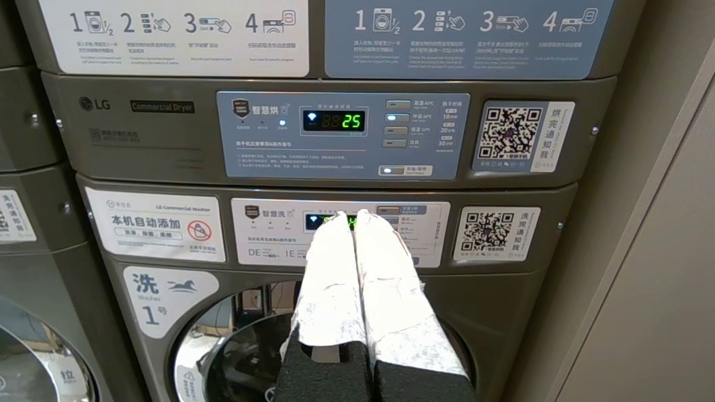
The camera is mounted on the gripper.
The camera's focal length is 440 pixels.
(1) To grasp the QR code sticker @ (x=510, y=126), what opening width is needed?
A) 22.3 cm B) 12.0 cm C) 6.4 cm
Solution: C) 6.4 cm
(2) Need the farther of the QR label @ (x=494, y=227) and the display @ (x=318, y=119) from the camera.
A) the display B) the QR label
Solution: B) the QR label
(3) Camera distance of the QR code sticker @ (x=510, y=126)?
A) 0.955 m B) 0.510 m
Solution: B) 0.510 m
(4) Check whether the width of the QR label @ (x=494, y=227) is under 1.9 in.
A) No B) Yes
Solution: A) No
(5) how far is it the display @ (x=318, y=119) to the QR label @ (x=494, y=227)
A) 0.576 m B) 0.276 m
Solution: B) 0.276 m
